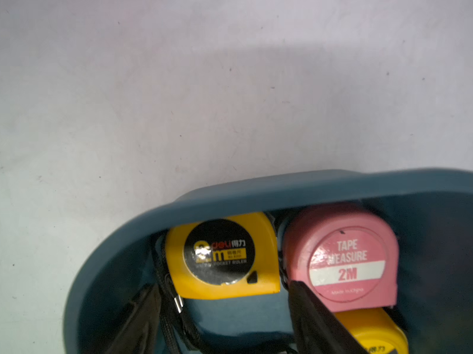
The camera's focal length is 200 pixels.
Move the end effector until it points at the teal storage box at pixel (432, 293) — how far in each direction, sideways and vertical? right: 0.11 m and down: 0.01 m
my fingertips and the pink tape measure at pixel (339, 248), less than 0.2 m apart? yes
As seen by the hand camera, should the hand move up or down to line up on the small yellow tape measure at pixel (221, 253)? up
